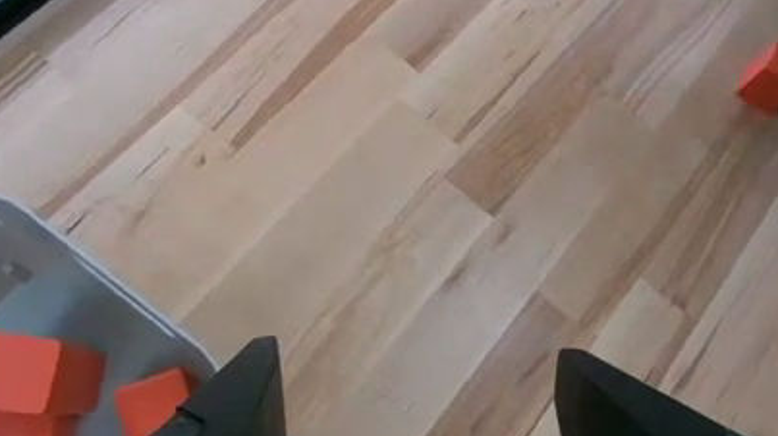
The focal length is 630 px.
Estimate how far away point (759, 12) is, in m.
0.442
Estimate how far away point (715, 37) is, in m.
0.430
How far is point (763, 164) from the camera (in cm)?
40.8
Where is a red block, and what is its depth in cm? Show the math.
Pixel: (35, 373)
Edges: (33, 413), (41, 338)
Size in the image = sqrt((41 - 33)^2 + (413 - 338)^2) = 75 px
Physical size: about 3.0 cm
Depth = focal length * physical size / size in the image = 630 * 3.0 / 75 = 25.2 cm
